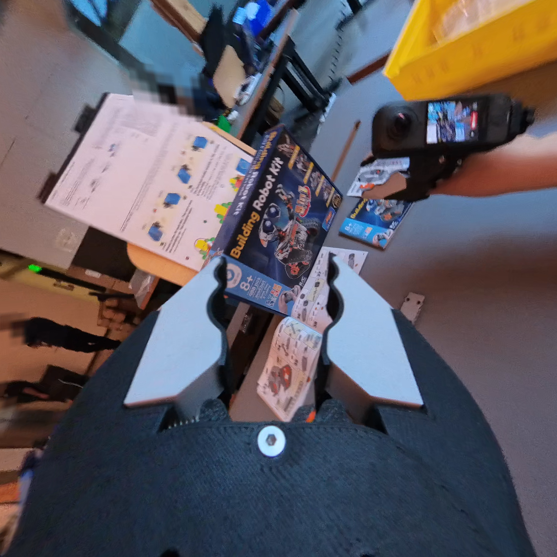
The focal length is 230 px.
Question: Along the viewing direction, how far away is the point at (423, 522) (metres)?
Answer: 0.040

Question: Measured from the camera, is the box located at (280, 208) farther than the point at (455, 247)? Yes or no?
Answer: yes

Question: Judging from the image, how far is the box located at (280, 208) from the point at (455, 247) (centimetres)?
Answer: 29.3

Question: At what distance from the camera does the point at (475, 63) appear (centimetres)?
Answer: 38.5

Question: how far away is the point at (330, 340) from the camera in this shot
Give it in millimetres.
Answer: 79

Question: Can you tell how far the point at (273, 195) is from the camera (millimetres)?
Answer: 437

